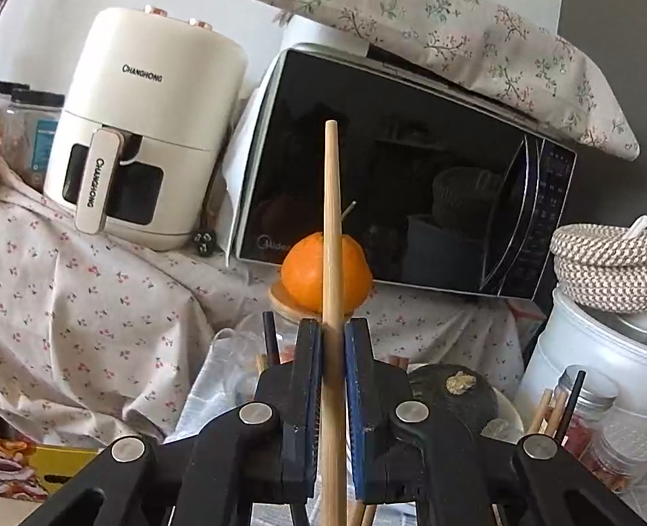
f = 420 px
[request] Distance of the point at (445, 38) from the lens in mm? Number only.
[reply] 411
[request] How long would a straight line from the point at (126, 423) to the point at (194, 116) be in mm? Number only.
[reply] 416
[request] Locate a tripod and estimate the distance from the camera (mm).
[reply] Not in this picture
